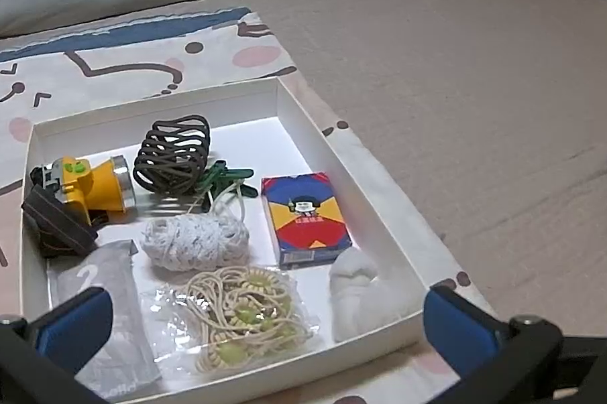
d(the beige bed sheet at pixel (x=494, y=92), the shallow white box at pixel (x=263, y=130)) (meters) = 0.336
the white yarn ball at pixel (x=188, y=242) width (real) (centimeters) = 4.3
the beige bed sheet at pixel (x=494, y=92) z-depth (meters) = 0.635
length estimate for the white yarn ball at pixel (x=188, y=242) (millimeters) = 82
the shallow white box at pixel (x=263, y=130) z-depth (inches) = 21.2
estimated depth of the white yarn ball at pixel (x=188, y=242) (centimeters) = 36.5
